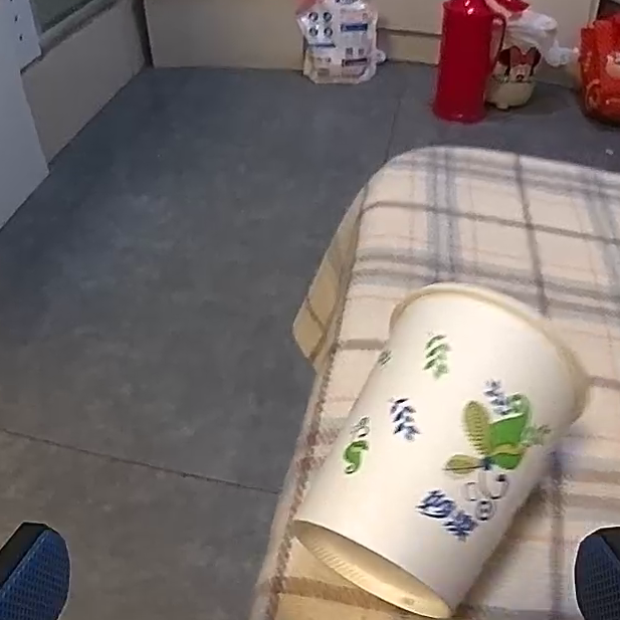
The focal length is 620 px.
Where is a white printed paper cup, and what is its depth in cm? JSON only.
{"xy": [468, 399], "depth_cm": 16.3}
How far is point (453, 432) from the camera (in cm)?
15.9
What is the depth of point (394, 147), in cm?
132.6
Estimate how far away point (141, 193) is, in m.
1.226
